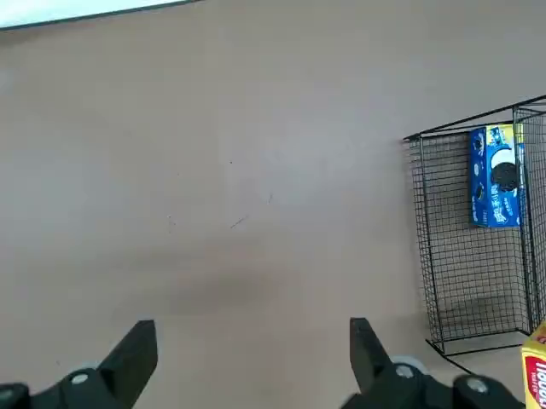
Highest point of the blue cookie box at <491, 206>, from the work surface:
7 centimetres
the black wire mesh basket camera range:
62 centimetres
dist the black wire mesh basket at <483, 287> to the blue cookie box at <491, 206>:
17 centimetres
